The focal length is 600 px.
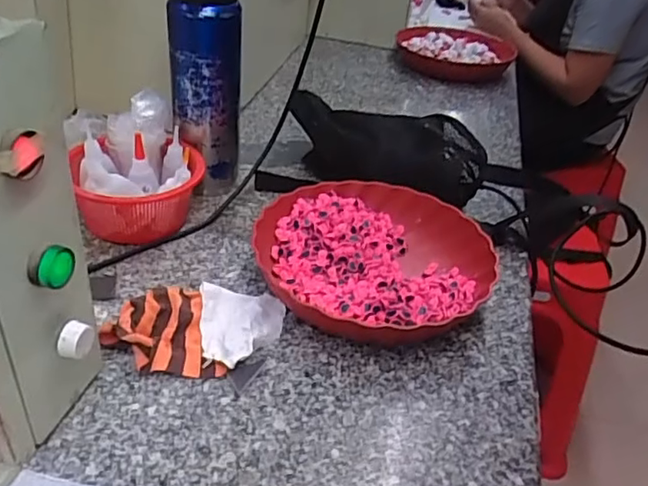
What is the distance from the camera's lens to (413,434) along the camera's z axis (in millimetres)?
478

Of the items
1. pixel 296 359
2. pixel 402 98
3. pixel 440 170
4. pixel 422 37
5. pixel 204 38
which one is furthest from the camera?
pixel 422 37

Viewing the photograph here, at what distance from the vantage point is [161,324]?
0.55 m

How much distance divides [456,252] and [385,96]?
1.668ft

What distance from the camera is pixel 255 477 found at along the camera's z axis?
0.43 m

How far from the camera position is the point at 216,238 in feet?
2.20

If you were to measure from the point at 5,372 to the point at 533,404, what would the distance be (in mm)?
414

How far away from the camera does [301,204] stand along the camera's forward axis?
2.218 feet

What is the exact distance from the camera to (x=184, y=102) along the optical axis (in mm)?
682

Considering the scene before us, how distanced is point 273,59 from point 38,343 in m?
1.05

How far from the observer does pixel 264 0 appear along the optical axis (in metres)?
1.10

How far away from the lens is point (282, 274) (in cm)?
61.1

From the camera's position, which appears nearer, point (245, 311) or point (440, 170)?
point (245, 311)

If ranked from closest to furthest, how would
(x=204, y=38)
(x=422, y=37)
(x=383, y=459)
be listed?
(x=383, y=459) < (x=204, y=38) < (x=422, y=37)

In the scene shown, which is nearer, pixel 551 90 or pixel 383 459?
pixel 383 459

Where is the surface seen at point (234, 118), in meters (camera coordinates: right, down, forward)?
(-0.106, -0.148, 0.710)

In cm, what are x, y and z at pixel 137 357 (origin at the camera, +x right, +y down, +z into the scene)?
(-15.8, 9.7, 50.5)

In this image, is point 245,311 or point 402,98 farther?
point 402,98

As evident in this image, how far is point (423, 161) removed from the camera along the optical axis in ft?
2.55

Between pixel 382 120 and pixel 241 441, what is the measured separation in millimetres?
493

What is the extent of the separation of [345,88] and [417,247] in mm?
503

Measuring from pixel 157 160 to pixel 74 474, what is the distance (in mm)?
352

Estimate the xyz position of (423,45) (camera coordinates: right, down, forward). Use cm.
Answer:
(21.2, -41.7, 126.6)
